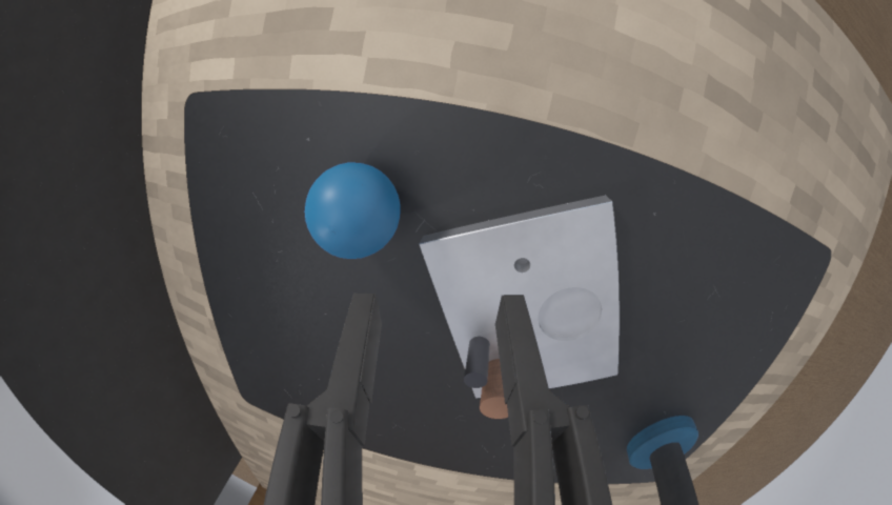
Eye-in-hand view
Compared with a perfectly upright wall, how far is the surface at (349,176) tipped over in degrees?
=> 28°
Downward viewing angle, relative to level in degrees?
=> 63°
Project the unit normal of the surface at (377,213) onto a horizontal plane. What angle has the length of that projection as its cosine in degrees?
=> 37°
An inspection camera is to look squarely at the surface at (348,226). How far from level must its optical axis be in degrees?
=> 69°
